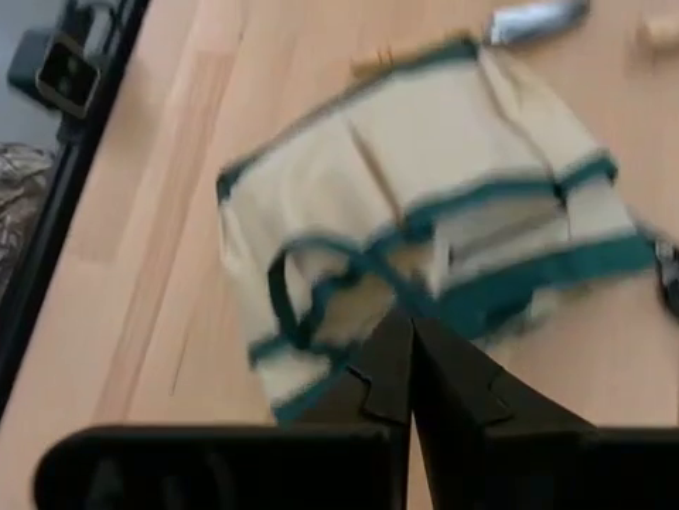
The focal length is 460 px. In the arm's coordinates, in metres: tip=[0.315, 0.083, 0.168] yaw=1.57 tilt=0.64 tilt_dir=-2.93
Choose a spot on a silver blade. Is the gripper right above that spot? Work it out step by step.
Silver blade: pixel (531, 21)
Spot straight below the gripper: (435, 363)
Gap right in the image ≈ 0.075 m
Gap up in the image ≈ 0.229 m
Image right, in the arm's axes = (cos(yaw), sin(yaw)) = (cos(1.57), sin(1.57)) = (0.001, 1.000)
Image up, in the arm's axes = (-sin(yaw), cos(yaw)) = (-1.000, 0.001)
Move = gap right · image right + gap up · image up = 0.075 · (0.001, 1.000) + 0.229 · (-1.000, 0.001) = (-0.229, 0.075) m
Target = tip + move = (0.315, 0.083) + (-0.229, 0.075) = (0.086, 0.158) m
Length of the move = √((-0.229)² + 0.075²) = 0.241 m
Lined up (within 0.02 m)? 0.241 ≥ 0.02, so no
